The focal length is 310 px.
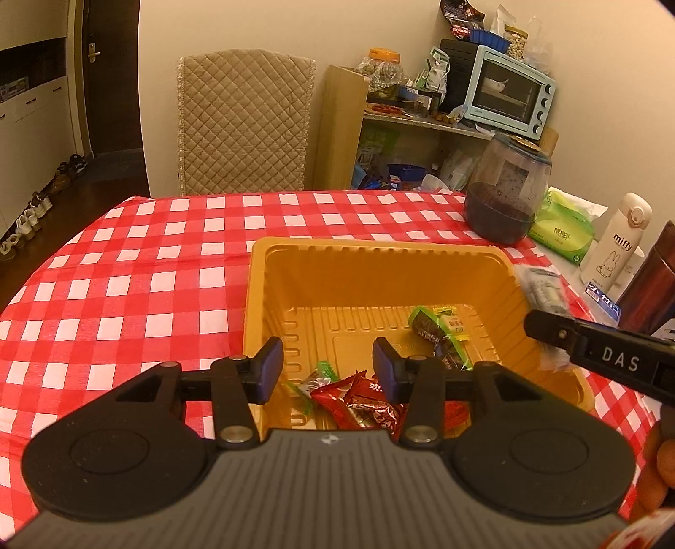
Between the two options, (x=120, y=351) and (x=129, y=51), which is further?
(x=129, y=51)

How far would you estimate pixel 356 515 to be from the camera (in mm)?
39

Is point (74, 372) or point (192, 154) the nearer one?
point (74, 372)

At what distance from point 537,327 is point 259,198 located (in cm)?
40.0

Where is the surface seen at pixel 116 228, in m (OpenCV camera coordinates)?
(-0.296, -0.053, 0.364)

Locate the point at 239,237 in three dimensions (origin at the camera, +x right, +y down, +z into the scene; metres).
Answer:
(-0.112, -0.037, 0.382)

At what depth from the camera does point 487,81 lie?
89.4 centimetres

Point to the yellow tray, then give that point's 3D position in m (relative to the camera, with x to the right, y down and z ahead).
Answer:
(379, 250), at (0.048, -0.015, 0.295)

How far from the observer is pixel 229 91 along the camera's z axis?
2.688 ft

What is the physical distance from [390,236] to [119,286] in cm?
34.6

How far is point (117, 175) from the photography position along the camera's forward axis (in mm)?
2040

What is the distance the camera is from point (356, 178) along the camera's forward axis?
101.8cm

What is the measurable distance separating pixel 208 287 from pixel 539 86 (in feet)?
4.443

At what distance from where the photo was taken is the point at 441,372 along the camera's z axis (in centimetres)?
8.9

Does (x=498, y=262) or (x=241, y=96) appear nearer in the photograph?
(x=498, y=262)

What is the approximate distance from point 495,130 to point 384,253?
40.90 inches

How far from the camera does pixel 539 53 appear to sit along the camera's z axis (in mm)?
838

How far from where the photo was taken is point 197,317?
27.8 centimetres
